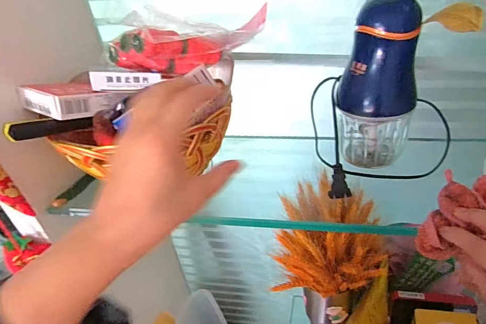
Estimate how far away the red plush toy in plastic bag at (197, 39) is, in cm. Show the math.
Opposite edges: (108, 43), (259, 33)
Real size ≈ 17.2 cm
Size in the image = √((259 − 108)² + (43 − 33)²) = 151 px
Focal length ≈ 330 px
Depth = focal length × real size ÷ size in the image = 330 × 17.2 ÷ 151 = 37.6 cm
